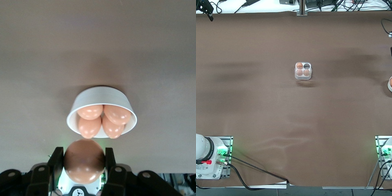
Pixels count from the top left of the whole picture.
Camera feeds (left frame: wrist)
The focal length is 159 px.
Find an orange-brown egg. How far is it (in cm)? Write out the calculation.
Position in the image: (84, 160)
Edge pixels: (84, 139), (84, 183)
Span in the image = 183 - 139 = 44 px
Physical span ≈ 3.9 cm
Depth = focal length * physical span / span in the image = 159 * 3.9 / 44 = 14.1 cm
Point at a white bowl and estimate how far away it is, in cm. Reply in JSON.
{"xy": [100, 99], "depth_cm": 23.0}
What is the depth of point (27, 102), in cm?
29.7
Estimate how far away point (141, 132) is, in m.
0.398
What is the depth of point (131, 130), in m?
0.391
